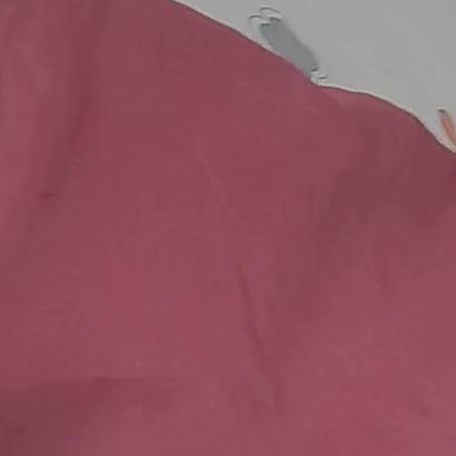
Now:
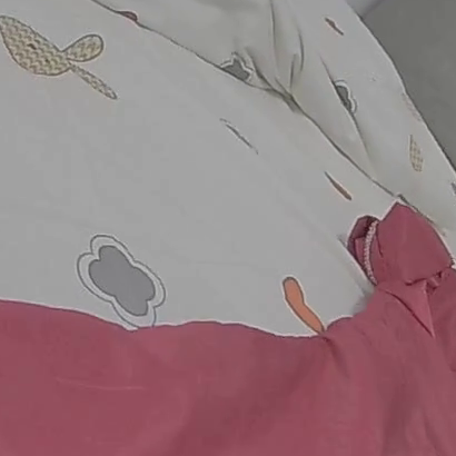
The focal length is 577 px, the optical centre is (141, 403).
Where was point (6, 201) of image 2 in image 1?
out of view
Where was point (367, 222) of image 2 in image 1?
out of view
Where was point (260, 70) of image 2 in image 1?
out of view
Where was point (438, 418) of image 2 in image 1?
out of view
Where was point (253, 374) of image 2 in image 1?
[412, 156]
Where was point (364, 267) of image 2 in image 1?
out of view
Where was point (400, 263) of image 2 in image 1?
out of view
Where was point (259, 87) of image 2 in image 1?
out of view
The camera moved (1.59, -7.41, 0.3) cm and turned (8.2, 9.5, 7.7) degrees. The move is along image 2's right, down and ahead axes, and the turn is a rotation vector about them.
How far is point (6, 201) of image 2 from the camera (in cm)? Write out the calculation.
Match in image 1: out of view, so can't triangulate
Estimated depth ~ 23.3 cm
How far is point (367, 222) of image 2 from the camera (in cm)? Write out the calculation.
Match in image 1: out of view, so can't triangulate
Estimated depth ~ 44.5 cm
